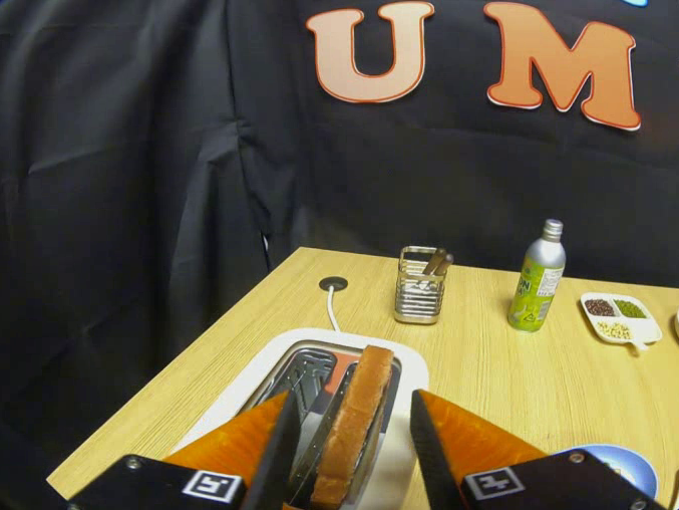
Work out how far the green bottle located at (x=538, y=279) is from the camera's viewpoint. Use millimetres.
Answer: The depth is 416 millimeters.
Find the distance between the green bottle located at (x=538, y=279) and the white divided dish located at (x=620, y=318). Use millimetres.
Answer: About 246 millimeters apart.
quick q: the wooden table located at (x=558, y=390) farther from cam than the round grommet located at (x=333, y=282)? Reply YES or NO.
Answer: NO
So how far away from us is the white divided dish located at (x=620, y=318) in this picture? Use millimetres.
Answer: About 431 millimeters.
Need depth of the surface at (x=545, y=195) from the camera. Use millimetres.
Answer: Approximately 624 millimeters.
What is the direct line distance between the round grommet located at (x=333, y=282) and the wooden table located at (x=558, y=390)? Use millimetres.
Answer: roughly 448 millimeters
